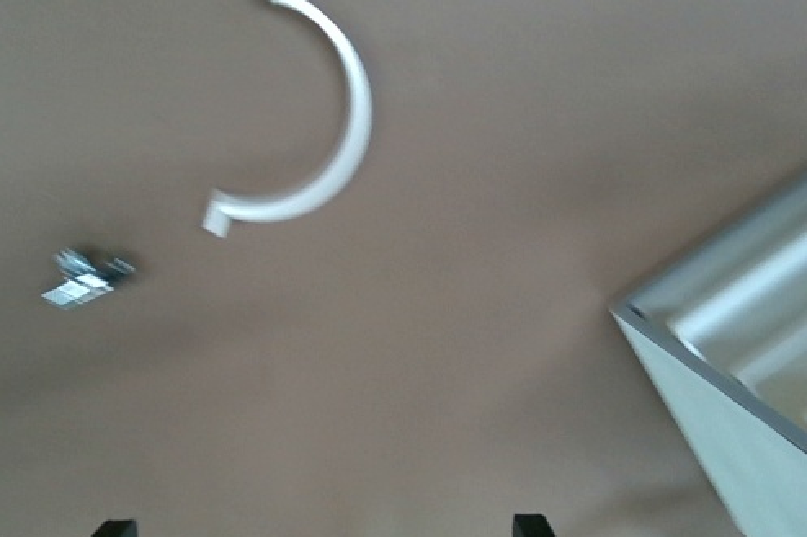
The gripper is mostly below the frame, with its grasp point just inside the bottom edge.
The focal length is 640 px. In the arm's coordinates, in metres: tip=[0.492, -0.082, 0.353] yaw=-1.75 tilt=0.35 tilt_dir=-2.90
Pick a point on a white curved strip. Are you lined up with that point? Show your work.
White curved strip: at (286, 204)
Spot straight below the gripper: (286, 200)
Gap right in the picture ~ 0.001 m
Gap up in the picture ~ -0.003 m
Picture right, in the arm's axes = (cos(yaw), sin(yaw)) = (cos(-1.75), sin(-1.75)) = (-0.178, -0.984)
Picture up, in the arm's axes = (-sin(yaw), cos(yaw)) = (0.984, -0.178)
Move = gap right * picture right + gap up * picture up = 0.001 * (-0.178, -0.984) + (-0.003) * (0.984, -0.178) = (-0.003, 0.000) m
Target = tip + move = (0.492, -0.082) + (-0.003, 0.000) = (0.489, -0.082) m
Length of the move = sqrt((-0.003)**2 + 0.000**2) = 0.003 m
Lined up (within 0.02 m)? 0.003 < 0.02, so yes
